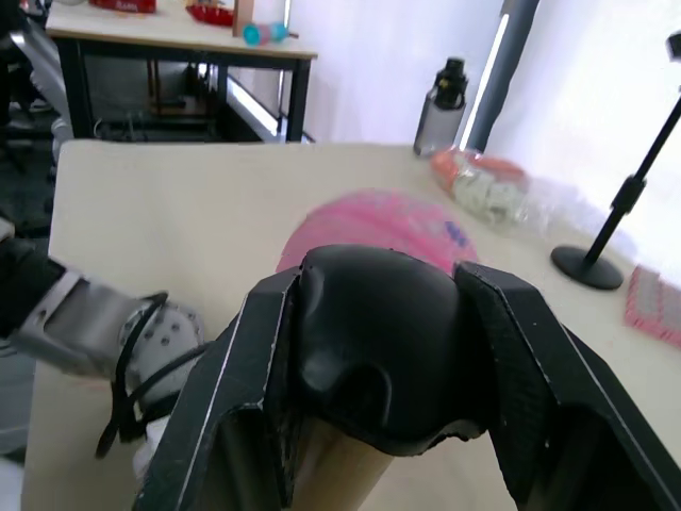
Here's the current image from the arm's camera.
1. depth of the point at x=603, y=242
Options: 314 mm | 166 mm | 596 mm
596 mm
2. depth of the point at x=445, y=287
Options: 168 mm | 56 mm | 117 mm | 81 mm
81 mm
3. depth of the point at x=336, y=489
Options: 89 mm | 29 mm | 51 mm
89 mm
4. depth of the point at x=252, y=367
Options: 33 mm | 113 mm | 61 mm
61 mm
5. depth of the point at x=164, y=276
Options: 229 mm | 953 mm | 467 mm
467 mm
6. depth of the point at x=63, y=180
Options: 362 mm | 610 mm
610 mm
